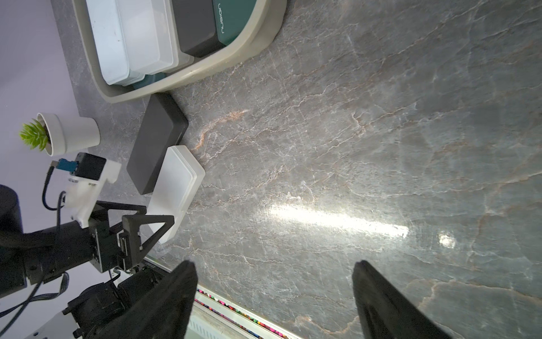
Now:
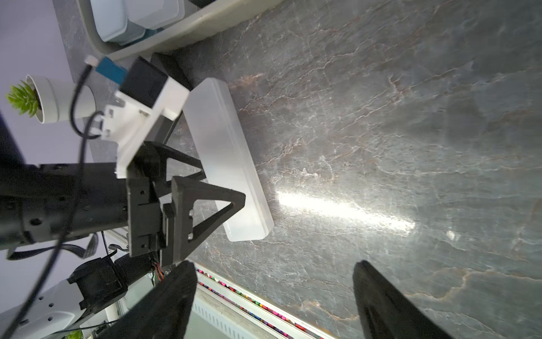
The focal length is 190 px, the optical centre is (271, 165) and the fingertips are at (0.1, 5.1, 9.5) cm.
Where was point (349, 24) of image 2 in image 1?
[316, 70]
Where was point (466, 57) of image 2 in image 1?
[410, 99]
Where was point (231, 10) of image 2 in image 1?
[216, 67]
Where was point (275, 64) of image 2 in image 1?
[258, 102]
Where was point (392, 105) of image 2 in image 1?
[357, 137]
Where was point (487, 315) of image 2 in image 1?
[456, 322]
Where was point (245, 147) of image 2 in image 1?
[236, 174]
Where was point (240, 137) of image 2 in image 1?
[230, 165]
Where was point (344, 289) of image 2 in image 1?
[332, 303]
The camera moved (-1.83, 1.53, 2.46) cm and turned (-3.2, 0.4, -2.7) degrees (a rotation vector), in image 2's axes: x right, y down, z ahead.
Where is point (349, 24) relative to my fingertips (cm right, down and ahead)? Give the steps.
In image 1: (316, 70)
Lens distortion: small
With the camera's turn undone = (316, 70) rotated by (3.2, -0.4, 2.7) degrees = (321, 59)
Shift in y = 59 - 24 = 35 px
Pixels from centre = 59 - 165 = -106 px
Depth = (focal length · move down - pixels from centre · move ahead) / shift = (190 · 1.53 - (-106) · 2.46) / 35 = (290.7 - (-260.76)) / 35 = 551.46 / 35 = 15.8 cm
Right of the camera ≈ 6.5 cm
Down from the camera ≈ -11.0 cm
Offset = (right, down, depth) - fingertips = (6.5, -11.0, 15.8) - (0.1, 5.1, 9.5) = (6.4, -16.1, 6.3) cm
If I closed now, would that point be between the fingertips? no
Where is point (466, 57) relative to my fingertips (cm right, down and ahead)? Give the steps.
In image 1: (410, 99)
Lens distortion: small
With the camera's turn undone = (410, 99) rotated by (3.2, -0.4, 2.7) degrees = (414, 94)
Shift in x = 414 - 466 = -52 px
Pixels from centre = 414 - 271 = 143 px
Depth = (focal length · move right - pixels from centre · move ahead) / shift = (190 · (-1.83) - 143 · 2.46) / (-52) = (-347.7 - 351.78) / (-52) = -699.48 / (-52) = 13.5 cm
Right of the camera ≈ 13.9 cm
Down from the camera ≈ -7.2 cm
Offset = (right, down, depth) - fingertips = (13.9, -7.2, 13.5) - (0.1, 5.1, 9.5) = (13.8, -12.3, 4.0) cm
If I closed now, would that point be between the fingertips? no
